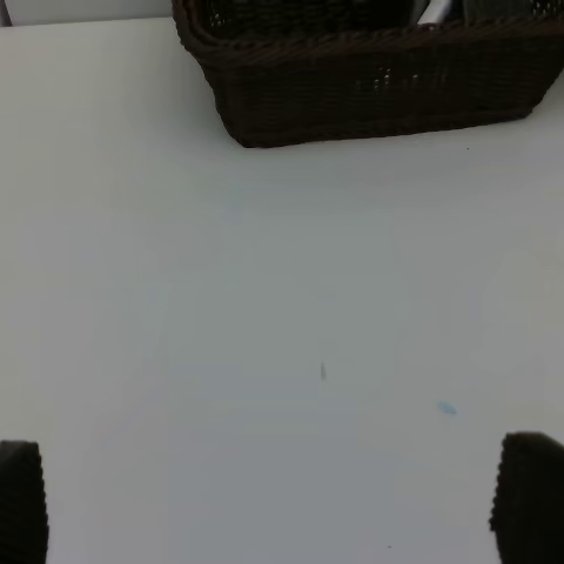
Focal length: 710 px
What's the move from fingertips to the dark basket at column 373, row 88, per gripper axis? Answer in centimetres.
right: 8.4 centimetres, up: 0.8 centimetres and forward: 40.5 centimetres

